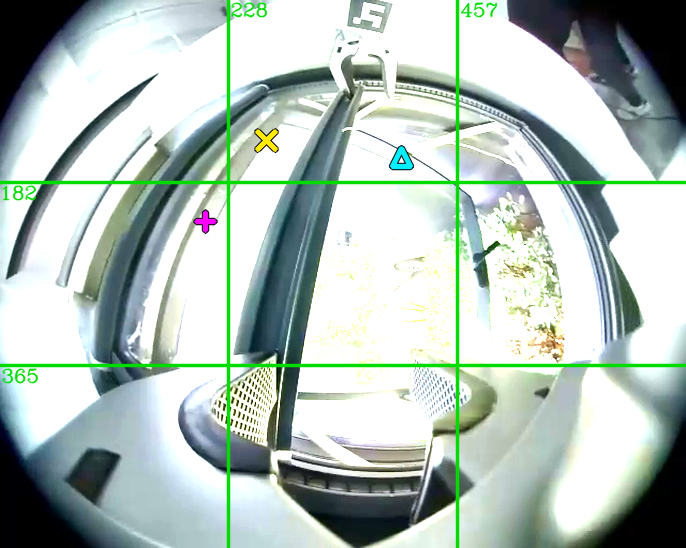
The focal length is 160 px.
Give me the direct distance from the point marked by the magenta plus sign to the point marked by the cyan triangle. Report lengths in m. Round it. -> 0.56 meters.
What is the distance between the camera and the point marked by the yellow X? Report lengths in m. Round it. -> 0.33 meters.
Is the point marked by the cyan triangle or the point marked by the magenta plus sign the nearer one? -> The point marked by the magenta plus sign.
